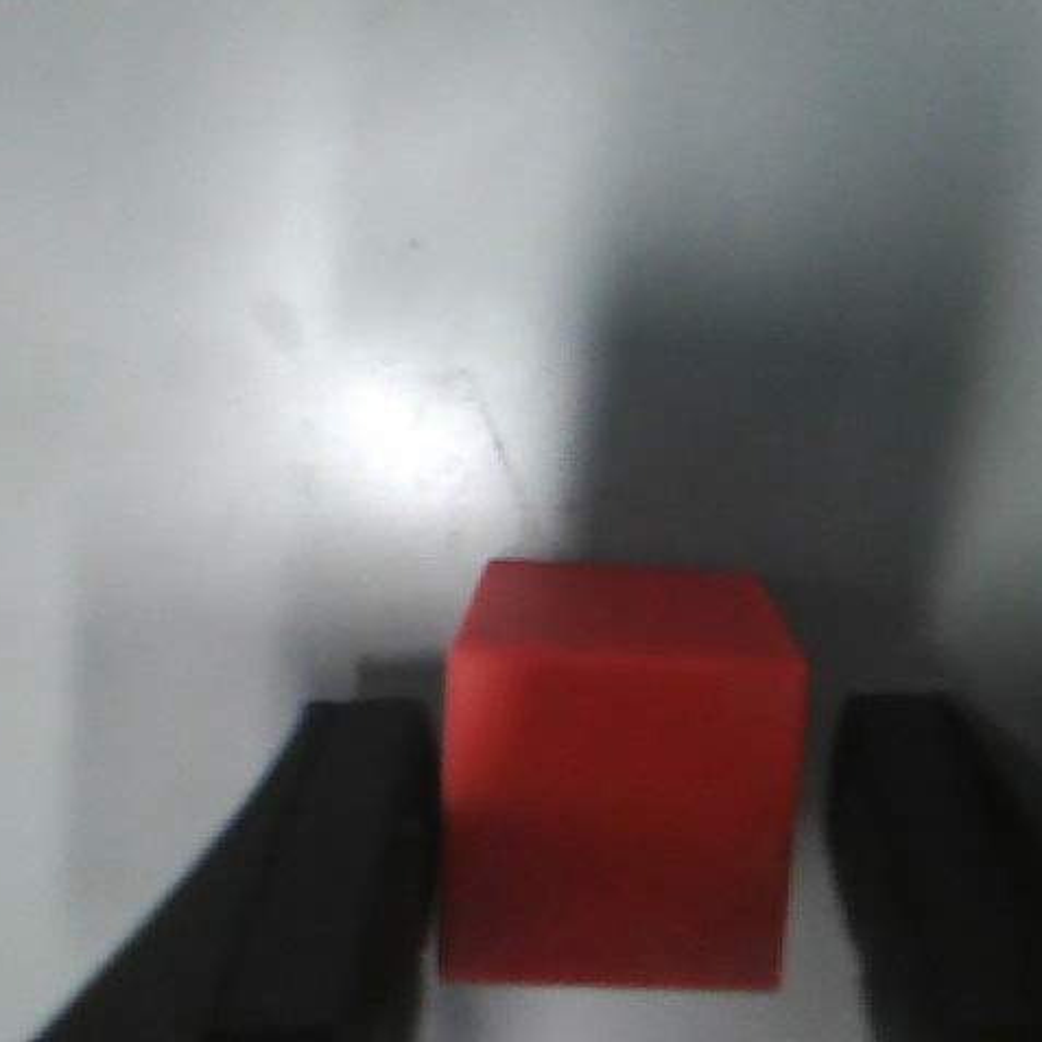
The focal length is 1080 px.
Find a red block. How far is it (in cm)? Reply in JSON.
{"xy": [625, 704], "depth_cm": 10.5}
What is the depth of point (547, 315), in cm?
13.2
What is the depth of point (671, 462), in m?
0.136
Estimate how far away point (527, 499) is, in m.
0.137
